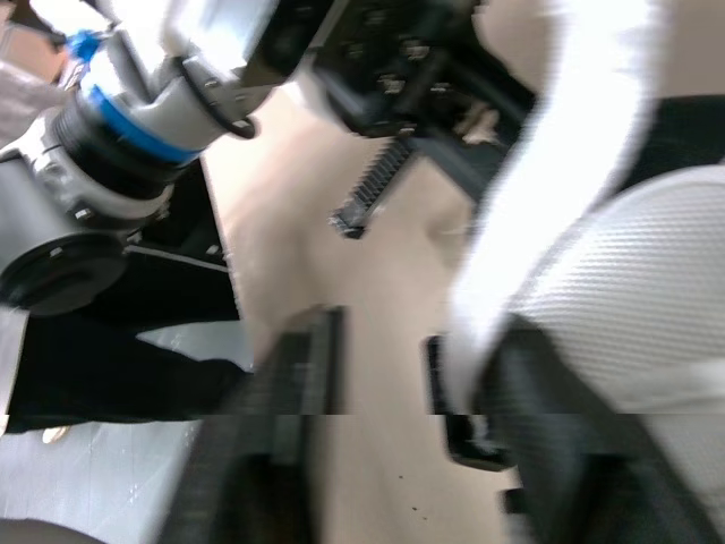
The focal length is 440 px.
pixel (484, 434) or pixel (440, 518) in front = pixel (484, 434)
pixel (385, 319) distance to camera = 20.8 cm
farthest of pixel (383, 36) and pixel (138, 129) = pixel (138, 129)
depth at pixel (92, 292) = 24.9 cm
